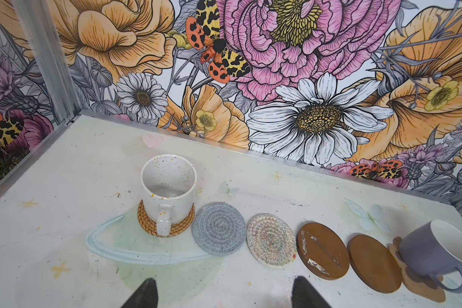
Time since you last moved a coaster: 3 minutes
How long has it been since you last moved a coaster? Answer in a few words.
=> 3 minutes
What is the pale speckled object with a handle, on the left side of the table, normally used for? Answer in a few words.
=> Holding drinks
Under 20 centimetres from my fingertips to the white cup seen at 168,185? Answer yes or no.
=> no
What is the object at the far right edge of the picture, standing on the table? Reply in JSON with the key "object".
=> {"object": "mug"}
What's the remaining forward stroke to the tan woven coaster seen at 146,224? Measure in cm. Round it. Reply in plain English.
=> 24 centimetres from the fingertips.
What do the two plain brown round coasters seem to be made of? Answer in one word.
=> Wood
